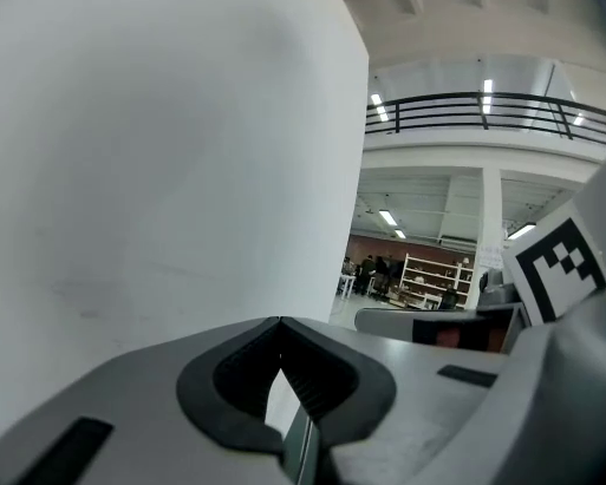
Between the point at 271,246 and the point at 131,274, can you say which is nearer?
the point at 131,274

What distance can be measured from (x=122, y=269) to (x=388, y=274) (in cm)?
739.4

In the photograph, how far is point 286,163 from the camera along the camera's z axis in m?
0.329

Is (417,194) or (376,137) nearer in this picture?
(376,137)

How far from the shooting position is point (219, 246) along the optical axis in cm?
24.8

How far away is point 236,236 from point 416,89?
5136 millimetres

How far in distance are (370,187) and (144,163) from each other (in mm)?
3806

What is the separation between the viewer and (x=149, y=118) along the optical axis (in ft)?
0.445

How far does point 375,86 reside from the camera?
3253 mm

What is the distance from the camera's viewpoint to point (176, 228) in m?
0.195

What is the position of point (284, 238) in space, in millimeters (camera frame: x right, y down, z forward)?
(-38, -7, 357)

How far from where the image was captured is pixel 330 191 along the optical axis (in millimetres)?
465

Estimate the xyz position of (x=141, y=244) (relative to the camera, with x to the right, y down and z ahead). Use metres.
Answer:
(-0.191, 0.006, 0.162)

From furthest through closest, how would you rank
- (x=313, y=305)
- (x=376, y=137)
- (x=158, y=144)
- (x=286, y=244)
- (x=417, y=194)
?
(x=417, y=194)
(x=376, y=137)
(x=313, y=305)
(x=286, y=244)
(x=158, y=144)

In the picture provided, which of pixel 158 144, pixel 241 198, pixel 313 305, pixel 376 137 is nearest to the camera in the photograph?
pixel 158 144

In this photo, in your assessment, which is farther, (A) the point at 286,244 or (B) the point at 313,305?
(B) the point at 313,305

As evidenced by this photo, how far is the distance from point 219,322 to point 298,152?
36.2 centimetres

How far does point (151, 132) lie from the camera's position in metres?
0.143

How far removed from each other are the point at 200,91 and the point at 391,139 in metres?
2.648

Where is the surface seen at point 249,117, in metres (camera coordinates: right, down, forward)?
(-0.083, -0.207, 0.245)

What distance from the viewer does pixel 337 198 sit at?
0.500 meters

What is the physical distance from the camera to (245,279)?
29.8 centimetres
